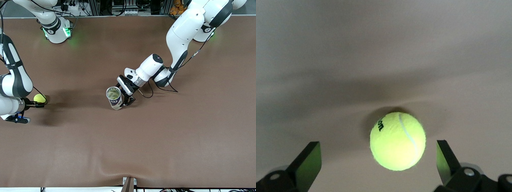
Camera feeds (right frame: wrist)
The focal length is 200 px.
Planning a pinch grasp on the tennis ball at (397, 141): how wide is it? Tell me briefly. Looks like 0.064 metres.
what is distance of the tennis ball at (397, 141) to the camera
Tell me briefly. That's 0.207 metres.
